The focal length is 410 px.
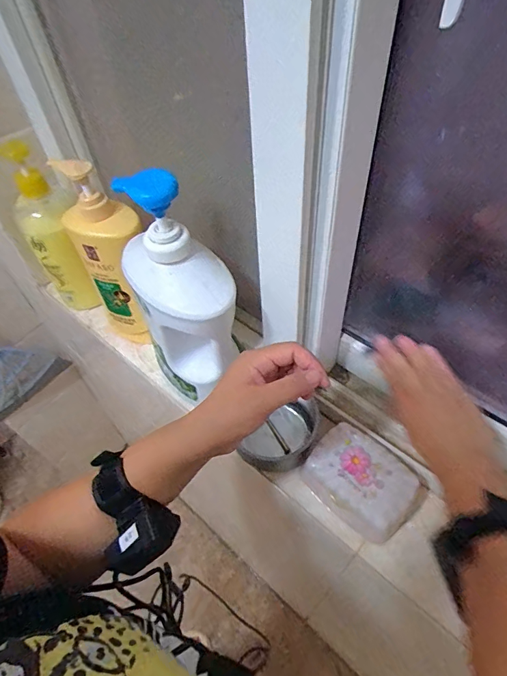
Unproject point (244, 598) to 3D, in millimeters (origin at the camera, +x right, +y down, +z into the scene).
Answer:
(-26, 739, 1163)

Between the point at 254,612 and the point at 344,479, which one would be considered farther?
the point at 254,612

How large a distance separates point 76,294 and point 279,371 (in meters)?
0.45

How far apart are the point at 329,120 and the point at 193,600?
1.16 m

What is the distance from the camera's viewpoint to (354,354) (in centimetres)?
52.7

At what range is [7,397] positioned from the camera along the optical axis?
3.464 ft

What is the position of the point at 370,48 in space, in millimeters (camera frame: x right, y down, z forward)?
(73, -181, 257)

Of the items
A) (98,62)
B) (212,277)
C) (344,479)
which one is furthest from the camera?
(98,62)

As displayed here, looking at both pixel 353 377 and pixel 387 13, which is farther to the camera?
pixel 353 377

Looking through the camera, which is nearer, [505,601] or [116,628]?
[505,601]

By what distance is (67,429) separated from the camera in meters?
1.22

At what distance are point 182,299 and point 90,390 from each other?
924 millimetres

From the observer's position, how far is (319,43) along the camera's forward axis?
0.23 metres

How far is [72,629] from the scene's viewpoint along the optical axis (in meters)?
0.27

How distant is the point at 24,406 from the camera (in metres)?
1.13

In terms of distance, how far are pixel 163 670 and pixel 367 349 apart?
0.35 m

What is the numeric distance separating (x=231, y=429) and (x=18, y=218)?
440 millimetres

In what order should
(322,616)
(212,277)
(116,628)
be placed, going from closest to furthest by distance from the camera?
(116,628)
(212,277)
(322,616)

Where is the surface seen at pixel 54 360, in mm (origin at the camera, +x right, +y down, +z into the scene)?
(-524, 58, 1080)

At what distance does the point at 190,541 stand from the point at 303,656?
16.27 inches

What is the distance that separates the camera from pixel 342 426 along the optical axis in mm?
470

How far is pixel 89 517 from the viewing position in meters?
0.34

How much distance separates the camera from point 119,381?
1187 millimetres
